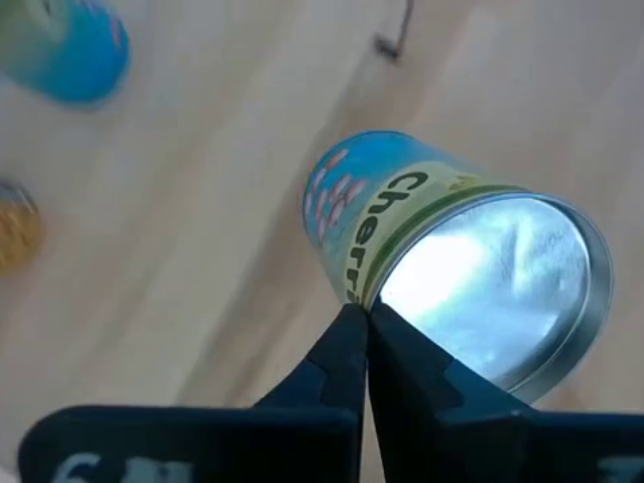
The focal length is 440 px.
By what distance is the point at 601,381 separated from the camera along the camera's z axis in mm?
390

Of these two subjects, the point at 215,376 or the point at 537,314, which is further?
the point at 215,376

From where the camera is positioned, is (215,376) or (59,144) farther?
(215,376)

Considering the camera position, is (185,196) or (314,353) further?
(185,196)

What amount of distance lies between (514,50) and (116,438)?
448 mm

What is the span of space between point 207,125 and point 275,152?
46mm

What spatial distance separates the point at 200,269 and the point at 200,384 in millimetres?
198

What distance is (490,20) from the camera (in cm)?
39.4

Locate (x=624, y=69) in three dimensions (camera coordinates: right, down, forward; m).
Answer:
(0.271, -0.154, 0.386)

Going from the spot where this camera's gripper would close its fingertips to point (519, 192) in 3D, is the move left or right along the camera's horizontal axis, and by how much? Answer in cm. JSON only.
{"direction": "right", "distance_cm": 3.7}

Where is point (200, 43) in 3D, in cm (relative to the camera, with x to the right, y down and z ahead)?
(-7.4, -12.1, 26.5)

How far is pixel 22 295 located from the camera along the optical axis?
0.275 m

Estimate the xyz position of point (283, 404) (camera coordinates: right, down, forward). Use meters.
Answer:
(-0.005, 0.022, 0.058)

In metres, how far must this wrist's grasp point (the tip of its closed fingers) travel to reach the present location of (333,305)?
0.300

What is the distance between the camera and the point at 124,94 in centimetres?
26.9

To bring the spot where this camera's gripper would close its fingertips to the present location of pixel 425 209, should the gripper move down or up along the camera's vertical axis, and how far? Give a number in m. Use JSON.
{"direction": "up", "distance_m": 0.028}

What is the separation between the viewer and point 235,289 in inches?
10.42

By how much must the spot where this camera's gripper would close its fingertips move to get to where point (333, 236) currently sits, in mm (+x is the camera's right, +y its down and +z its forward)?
(-7, -22, 27)

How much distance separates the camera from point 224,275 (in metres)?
0.265

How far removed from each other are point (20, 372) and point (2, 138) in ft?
0.492

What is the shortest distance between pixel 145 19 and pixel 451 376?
0.286 meters

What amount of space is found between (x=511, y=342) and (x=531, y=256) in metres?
0.027

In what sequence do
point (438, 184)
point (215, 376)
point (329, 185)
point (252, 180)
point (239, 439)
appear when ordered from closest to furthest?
point (239, 439) < point (438, 184) < point (329, 185) < point (252, 180) < point (215, 376)

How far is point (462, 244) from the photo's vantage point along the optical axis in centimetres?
11.8

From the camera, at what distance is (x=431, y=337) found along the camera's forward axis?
0.411 ft

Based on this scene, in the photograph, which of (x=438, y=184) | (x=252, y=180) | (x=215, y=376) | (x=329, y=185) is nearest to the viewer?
(x=438, y=184)

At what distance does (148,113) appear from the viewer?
0.268 meters
